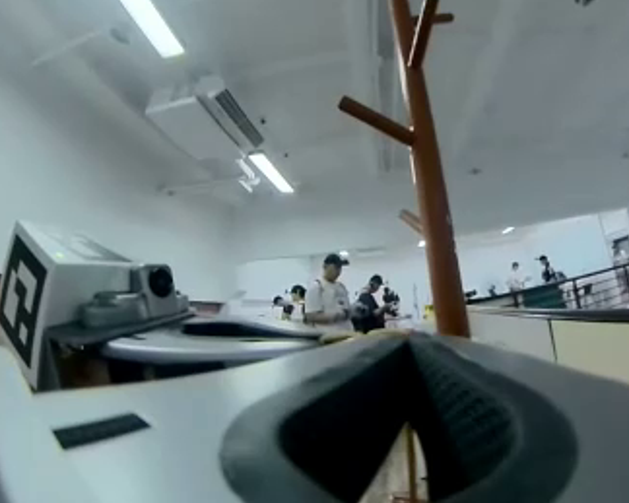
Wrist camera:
> Who's closer to the camera, point (x=204, y=263) or the rack at pixel (x=428, y=191)?
A: the rack at pixel (x=428, y=191)
B: point (x=204, y=263)
A
> Would you say point (x=453, y=121) sits under 1.8m away from the camera?
A: No
B: Yes
A
> Which sits in front relative to the camera, point (x=272, y=348) or point (x=466, y=90)?
A: point (x=272, y=348)
B: point (x=466, y=90)
A
> Could you estimate how far point (x=251, y=230) is from the camera?
A: 5.67m
B: 2.92m
A
> I'd like the distance from the camera to point (x=496, y=169).
A: 2.36m
B: 4.22m
C: 1.32m
D: 0.74m
B
> Give me the range from the camera to point (x=466, y=218).
A: 4.37m
B: 7.88m
C: 14.22m
A
> How far do you reckon point (x=466, y=90) is from the rack at pixel (x=428, y=191)?
A: 1.77m
B: 3.76m
B
